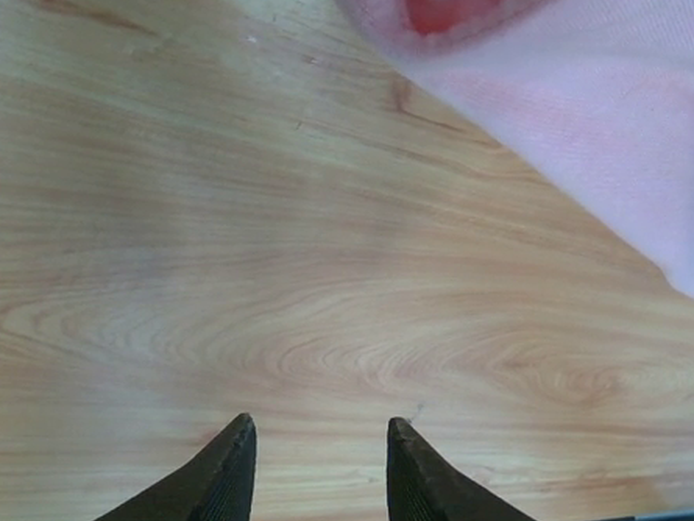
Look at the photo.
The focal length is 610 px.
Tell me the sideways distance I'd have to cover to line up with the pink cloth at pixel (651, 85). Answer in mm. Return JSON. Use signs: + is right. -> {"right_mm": 86}
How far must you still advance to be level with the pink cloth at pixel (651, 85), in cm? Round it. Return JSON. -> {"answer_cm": 7}
